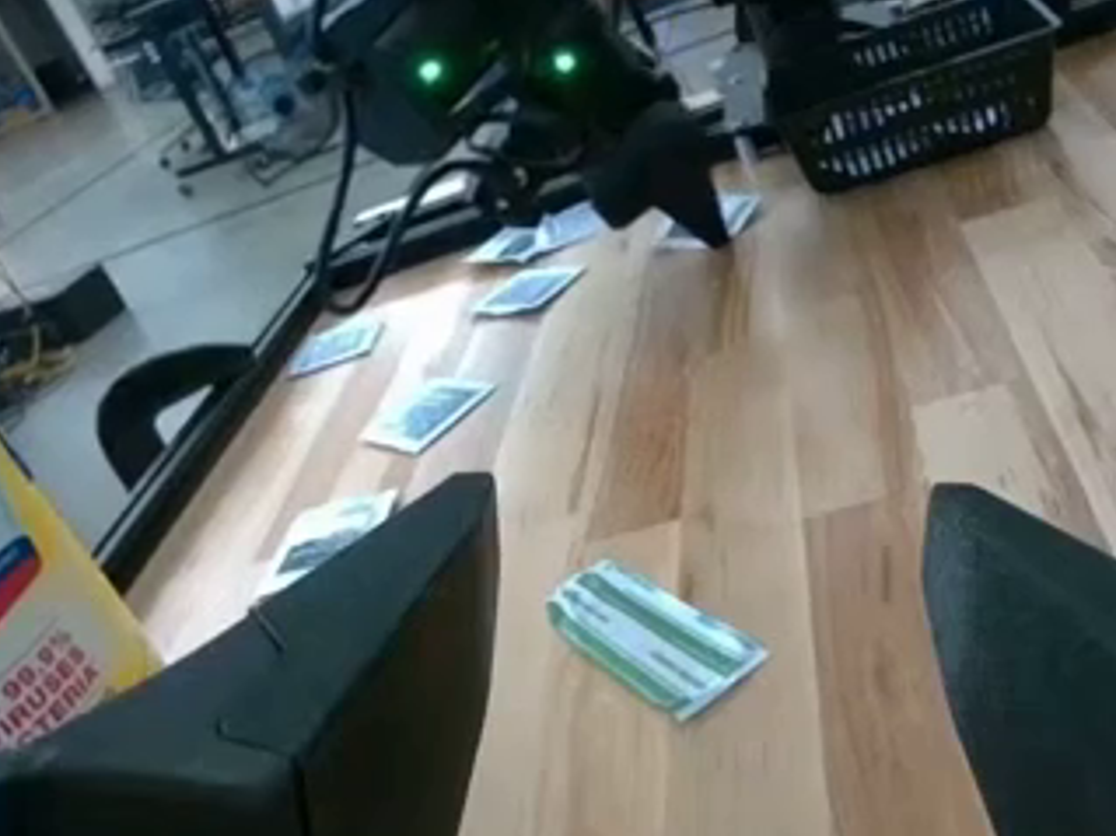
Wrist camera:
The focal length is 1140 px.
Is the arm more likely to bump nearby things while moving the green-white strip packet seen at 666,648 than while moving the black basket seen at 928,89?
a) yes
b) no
b
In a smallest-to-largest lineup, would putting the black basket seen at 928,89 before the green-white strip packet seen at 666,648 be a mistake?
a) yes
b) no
a
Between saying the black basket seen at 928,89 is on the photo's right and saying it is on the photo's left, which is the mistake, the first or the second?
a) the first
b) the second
b
